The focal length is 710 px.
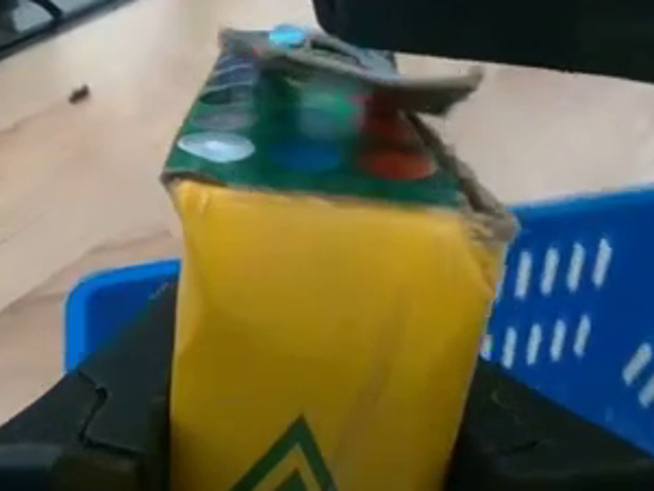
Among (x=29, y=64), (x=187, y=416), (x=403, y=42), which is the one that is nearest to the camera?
(x=187, y=416)

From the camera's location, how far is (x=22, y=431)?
0.060m

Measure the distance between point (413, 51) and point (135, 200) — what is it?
17.6 centimetres

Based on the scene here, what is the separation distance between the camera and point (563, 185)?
279 millimetres

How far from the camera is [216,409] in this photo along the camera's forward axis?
2.32 inches

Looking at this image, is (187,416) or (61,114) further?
(61,114)

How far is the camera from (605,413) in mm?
201

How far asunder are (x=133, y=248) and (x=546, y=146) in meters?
0.168

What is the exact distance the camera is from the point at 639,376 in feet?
0.629

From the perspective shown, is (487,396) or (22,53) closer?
(487,396)

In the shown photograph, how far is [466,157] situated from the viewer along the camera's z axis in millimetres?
288

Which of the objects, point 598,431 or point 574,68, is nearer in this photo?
point 598,431

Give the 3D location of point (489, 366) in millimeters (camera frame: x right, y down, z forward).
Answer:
(17, 13, 81)

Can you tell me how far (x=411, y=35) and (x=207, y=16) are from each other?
294 millimetres

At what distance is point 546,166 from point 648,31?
0.602 feet

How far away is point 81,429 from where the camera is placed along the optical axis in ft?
0.198

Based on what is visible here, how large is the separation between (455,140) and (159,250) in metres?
0.131

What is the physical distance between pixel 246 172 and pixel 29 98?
292mm

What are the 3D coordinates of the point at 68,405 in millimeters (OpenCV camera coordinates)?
(-24, 15, 65)

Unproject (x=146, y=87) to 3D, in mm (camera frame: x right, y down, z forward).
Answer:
(-85, -74, 320)

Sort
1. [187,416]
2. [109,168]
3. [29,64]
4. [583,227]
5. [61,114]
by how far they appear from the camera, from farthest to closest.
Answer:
[29,64] → [61,114] → [109,168] → [583,227] → [187,416]

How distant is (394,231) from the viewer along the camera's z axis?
0.177ft

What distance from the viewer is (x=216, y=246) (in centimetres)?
5.5
